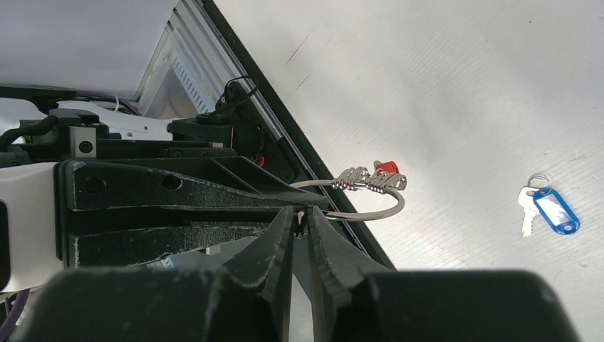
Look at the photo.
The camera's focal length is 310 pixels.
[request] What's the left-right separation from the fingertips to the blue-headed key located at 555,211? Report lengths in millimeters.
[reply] right 249 millimeters
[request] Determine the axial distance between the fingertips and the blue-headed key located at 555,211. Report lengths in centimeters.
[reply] 7.9 centimeters
